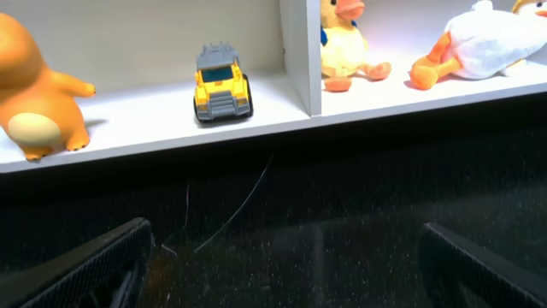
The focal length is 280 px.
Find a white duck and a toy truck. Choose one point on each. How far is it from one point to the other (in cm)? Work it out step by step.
White duck: at (491, 38), depth ≈ 30.1 cm
Toy truck: at (223, 99), depth ≈ 28.9 cm
Difference across the image ≈ 29.9 cm
Depth difference = 30.1 − 28.9 = 1.2 cm
Total distance = √(difference across the image² + depth difference²) = √(29.9² + 1.2²) = 29.9 cm
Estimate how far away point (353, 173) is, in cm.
36.4
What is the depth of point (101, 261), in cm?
7.3
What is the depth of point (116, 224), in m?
0.330
